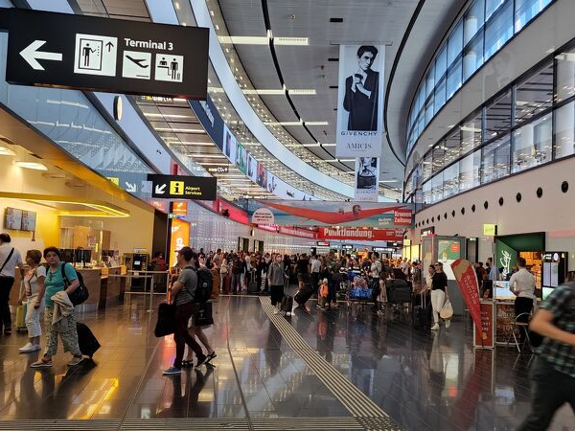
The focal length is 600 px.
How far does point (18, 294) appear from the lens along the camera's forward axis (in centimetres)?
1186

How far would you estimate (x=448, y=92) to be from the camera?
2305cm

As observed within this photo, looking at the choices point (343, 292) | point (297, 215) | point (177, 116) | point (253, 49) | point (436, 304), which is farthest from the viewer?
point (297, 215)

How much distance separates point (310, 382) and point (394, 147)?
42153 mm

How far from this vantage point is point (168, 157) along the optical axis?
2116cm

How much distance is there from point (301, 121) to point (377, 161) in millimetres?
9665

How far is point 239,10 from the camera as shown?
73.8 feet

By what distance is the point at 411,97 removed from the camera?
109 feet

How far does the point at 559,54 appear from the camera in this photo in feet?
42.0

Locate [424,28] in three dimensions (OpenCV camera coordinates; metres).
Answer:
(5.22, -7.16, 23.16)

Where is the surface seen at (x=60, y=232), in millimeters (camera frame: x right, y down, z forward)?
(-6161, 456, 16399)

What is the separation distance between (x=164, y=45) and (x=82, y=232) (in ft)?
39.4

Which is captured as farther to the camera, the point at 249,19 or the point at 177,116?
the point at 249,19

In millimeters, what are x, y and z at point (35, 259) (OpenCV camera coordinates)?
(-3562, 617, 8540)

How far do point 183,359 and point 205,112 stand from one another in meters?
12.3

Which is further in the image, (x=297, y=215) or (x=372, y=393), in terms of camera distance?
(x=297, y=215)

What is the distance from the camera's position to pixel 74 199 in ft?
43.0

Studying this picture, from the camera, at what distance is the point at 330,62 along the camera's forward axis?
28.1 m

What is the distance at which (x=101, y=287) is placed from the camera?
14.8 metres

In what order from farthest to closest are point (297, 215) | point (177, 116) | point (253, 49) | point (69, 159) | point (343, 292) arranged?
point (297, 215), point (253, 49), point (343, 292), point (177, 116), point (69, 159)

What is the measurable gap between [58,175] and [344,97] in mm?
8369

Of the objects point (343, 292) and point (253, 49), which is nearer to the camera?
point (343, 292)

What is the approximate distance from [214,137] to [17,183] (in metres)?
8.77
